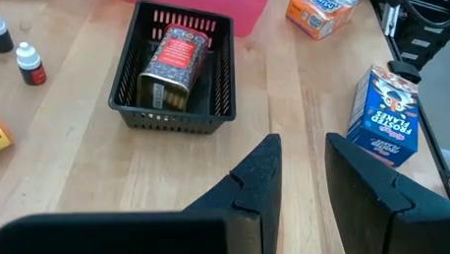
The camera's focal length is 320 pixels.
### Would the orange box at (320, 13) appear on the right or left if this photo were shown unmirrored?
Right.

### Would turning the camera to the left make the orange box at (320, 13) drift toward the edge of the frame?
Yes.

